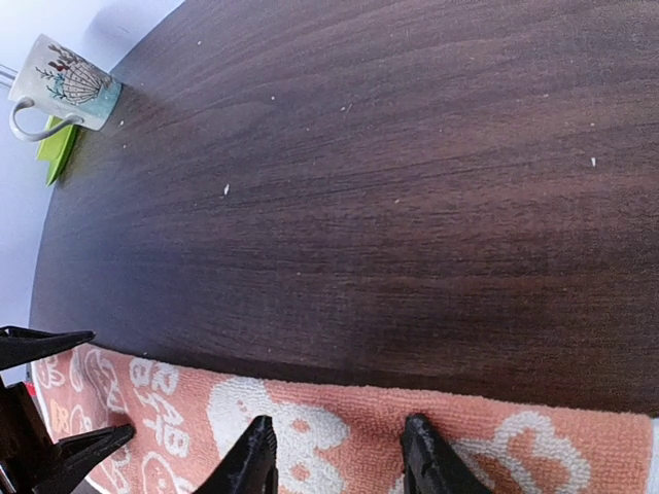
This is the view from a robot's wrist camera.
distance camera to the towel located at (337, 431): 10 cm
